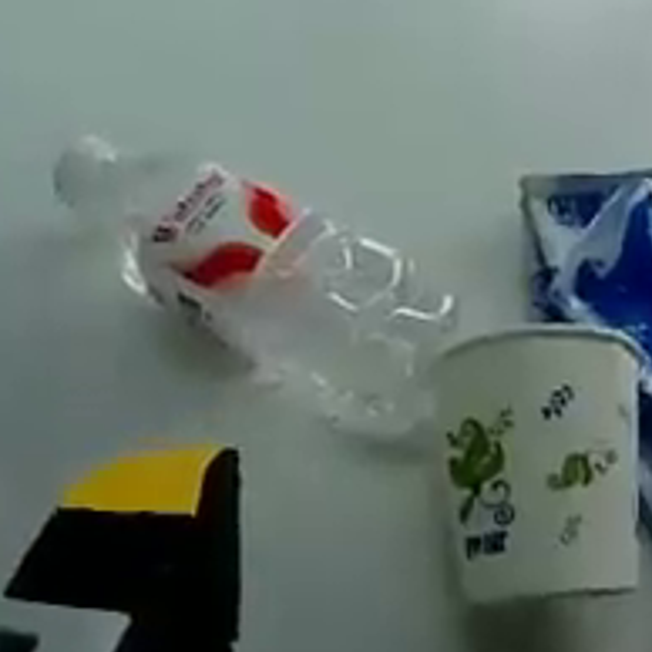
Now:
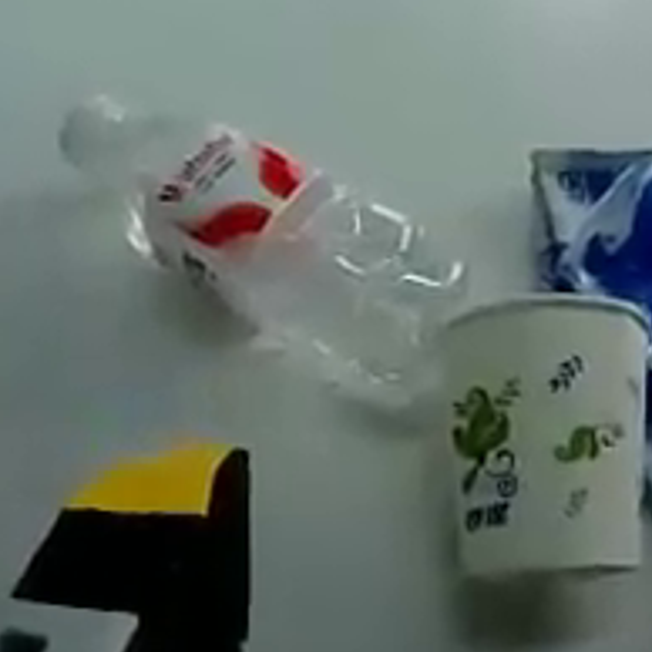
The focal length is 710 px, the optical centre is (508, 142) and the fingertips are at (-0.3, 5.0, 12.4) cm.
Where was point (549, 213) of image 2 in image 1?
[539, 238]
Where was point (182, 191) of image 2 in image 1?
[174, 233]
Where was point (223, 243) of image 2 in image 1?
[216, 283]
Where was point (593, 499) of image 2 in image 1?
[587, 525]
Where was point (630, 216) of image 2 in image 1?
[619, 240]
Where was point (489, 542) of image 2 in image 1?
[487, 570]
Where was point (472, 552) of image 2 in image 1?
[471, 580]
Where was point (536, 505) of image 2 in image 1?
[532, 533]
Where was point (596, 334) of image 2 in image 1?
[587, 362]
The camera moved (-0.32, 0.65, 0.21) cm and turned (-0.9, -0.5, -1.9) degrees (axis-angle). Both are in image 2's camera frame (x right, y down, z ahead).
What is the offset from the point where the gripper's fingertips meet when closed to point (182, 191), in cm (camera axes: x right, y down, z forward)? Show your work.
Match in image 1: (174, 233)
Lens distortion: too large to triangulate
Depth ≈ 22.4 cm
Right of the camera ≈ -11.1 cm
Down from the camera ≈ 1.7 cm
Offset = (right, down, depth) − fingertips = (-11.1, 1.7, 22.4) − (-0.3, 5.0, 12.4) = (-10.8, -3.3, 10.0) cm
If I closed now, would that point be between the fingertips? no
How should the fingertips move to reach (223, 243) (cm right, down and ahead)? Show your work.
Match in image 1: (216, 283)
Lens distortion: too large to triangulate
Depth ≈ 22.0 cm
Right of the camera ≈ -9.4 cm
Down from the camera ≈ 3.4 cm
Offset = (right, down, depth) − fingertips = (-9.4, 3.4, 22.0) − (-0.3, 5.0, 12.4) = (-9.1, -1.6, 9.6) cm
If I closed now, would that point be between the fingertips? no
